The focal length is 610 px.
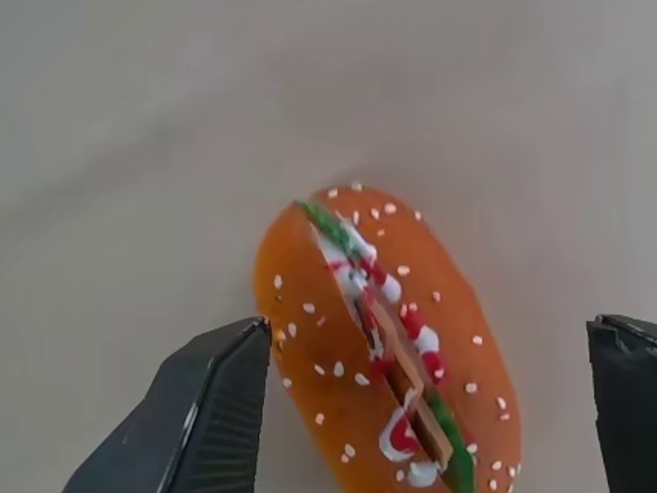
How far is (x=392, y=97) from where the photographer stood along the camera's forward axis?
6.70 inches

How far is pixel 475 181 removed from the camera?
16.7 centimetres

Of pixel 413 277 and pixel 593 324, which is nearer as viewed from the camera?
pixel 593 324

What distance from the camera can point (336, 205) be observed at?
0.139 m

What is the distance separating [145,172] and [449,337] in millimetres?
87

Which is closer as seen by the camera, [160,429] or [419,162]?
[160,429]

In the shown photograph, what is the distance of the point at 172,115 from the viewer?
162 millimetres

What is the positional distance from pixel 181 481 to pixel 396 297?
0.075m

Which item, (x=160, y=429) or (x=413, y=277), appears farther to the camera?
(x=413, y=277)

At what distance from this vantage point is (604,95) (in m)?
0.180

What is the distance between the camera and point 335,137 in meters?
0.166

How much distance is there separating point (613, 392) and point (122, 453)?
0.223 feet

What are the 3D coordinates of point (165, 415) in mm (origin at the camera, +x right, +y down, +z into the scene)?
(-18, 19, 69)

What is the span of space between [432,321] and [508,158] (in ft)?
0.210

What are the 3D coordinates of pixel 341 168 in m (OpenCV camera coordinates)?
(0.004, -0.021, 0.164)

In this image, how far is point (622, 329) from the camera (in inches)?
3.42

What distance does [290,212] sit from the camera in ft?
0.457

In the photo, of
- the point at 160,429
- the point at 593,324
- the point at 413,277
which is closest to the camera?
the point at 160,429

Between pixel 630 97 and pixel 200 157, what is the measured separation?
5.09 inches

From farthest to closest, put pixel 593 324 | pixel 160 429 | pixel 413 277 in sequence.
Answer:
pixel 413 277, pixel 593 324, pixel 160 429

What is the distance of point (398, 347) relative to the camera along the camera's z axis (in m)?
0.125

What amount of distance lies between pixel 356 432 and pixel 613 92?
0.425 feet

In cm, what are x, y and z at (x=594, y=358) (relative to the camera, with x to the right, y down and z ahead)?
(4.5, 1.9, 9.9)
